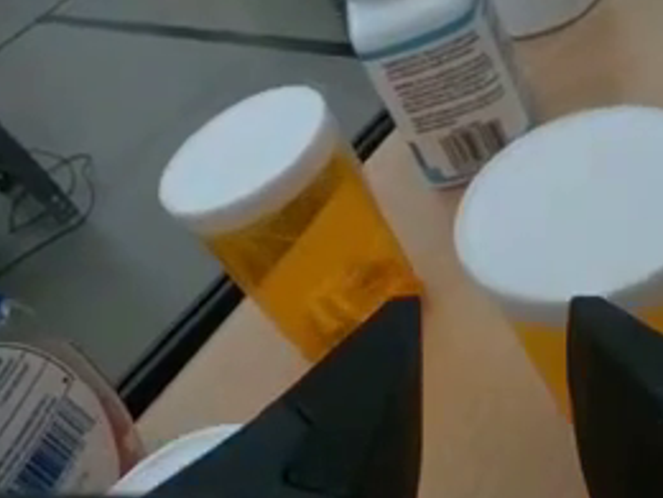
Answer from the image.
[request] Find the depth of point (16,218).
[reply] 287.4 centimetres.
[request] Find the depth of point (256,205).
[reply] 18.7 centimetres.
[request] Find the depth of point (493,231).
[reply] 13.8 centimetres.
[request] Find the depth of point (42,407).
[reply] 19.4 centimetres.
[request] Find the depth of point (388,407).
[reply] 7.4 centimetres.
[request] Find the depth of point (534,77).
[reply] 27.7 centimetres.
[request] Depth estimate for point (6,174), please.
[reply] 283.5 centimetres.
